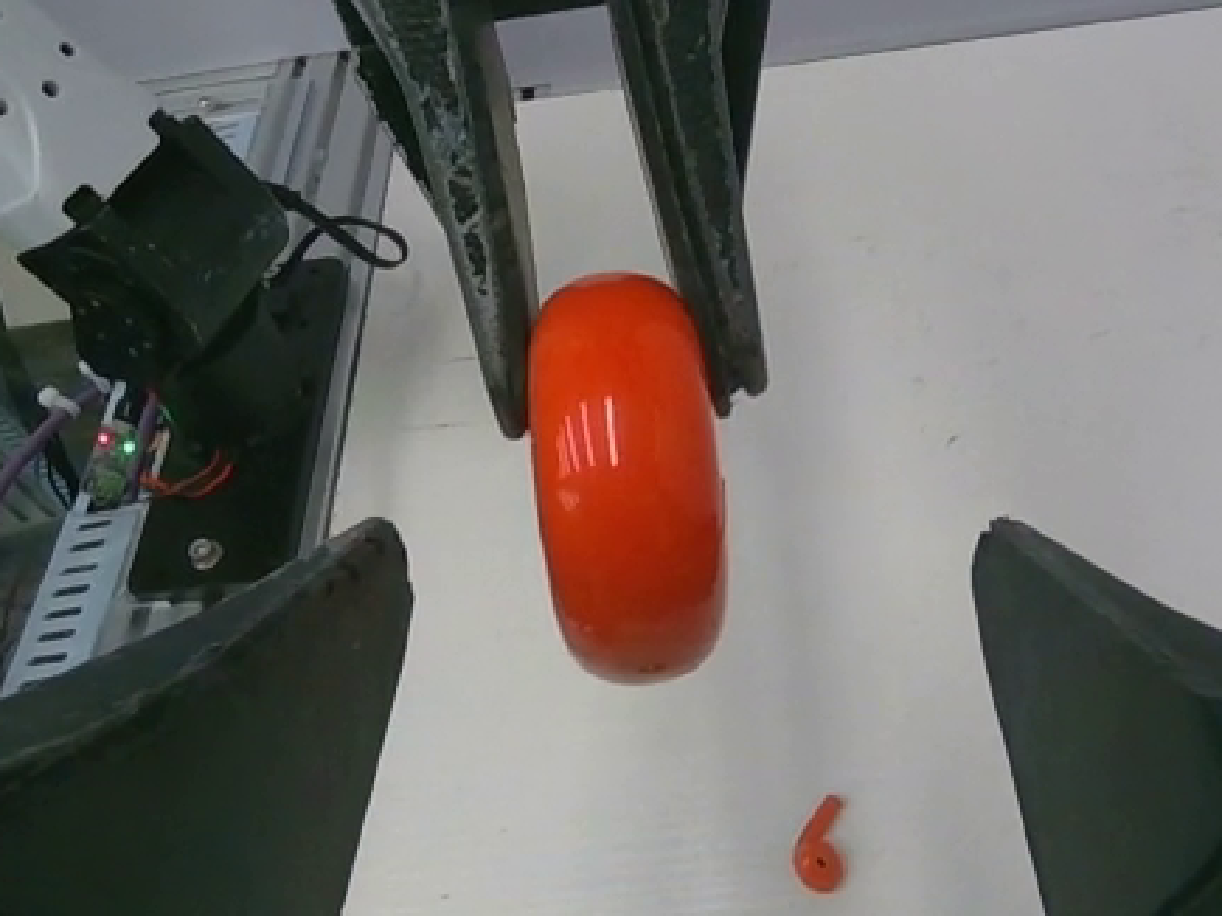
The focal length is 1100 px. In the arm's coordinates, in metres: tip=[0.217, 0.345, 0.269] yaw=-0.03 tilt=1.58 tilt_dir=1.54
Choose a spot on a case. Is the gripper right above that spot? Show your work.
Case: at (630, 473)
Where the gripper would land: (693, 541)
Offset right in the image ~ -0.002 m
Offset up in the image ~ -0.016 m (measured in the arm's xy plane; from this camera angle, the point appears above the landing spot)
Image right, in the arm's axes = (cos(yaw), sin(yaw)) = (cos(-0.03), sin(-0.03)) = (1.000, -0.030)
Image up, in the arm's axes = (-sin(yaw), cos(yaw)) = (0.030, 1.000)
Move = offset right * image right + offset up * image up = -0.002 * (1.000, -0.030) + (-0.016) * (0.030, 1.000) = (-0.002, -0.016) m
New position = tip + move = (0.217, 0.345) + (-0.002, -0.016) = (0.215, 0.329) m
Length of the move = sqrt((-0.002)**2 + (-0.016)**2) = 0.016 m
Lined up (within 0.02 m)? 0.016 < 0.02, so yes
